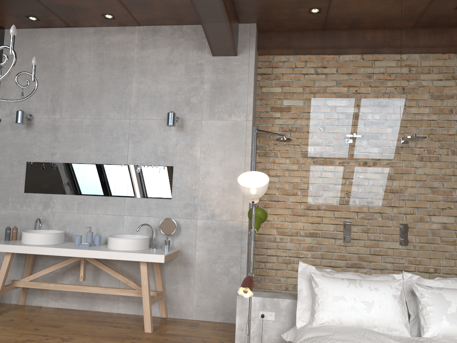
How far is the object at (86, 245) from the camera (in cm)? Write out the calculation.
Edge pixels: (78, 244), (93, 245)
Actual size ≈ 17.2 cm
Size in the image = √((93 − 78)² + (245 − 244)²) = 15 px
Focal length ≈ 400 px
Depth = focal length × actual size / size in the image = 400 × 17.2 / 15 = 458.7 cm
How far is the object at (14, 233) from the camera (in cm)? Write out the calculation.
Edge pixels: (14, 225), (13, 240)
Actual size ≈ 17.1 cm
Size in the image = √((14 − 13)² + (240 − 225)²) = 15 px
Depth = focal length × actual size / size in the image = 400 × 17.1 / 15 = 456.0 cm
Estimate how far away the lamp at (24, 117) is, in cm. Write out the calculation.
Edge pixels: (15, 117), (33, 117)
Actual size ≈ 21.1 cm
Size in the image = 33 − 15 = 18 px
Depth = focal length × actual size / size in the image = 400 × 21.1 / 18 = 468.9 cm
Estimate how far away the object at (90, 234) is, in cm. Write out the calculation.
Edge pixels: (90, 226), (89, 243)
Actual size ≈ 18.9 cm
Size in the image = √((90 − 89)² + (243 − 226)²) = 17 px
Depth = focal length × actual size / size in the image = 400 × 18.9 / 17 = 444.7 cm
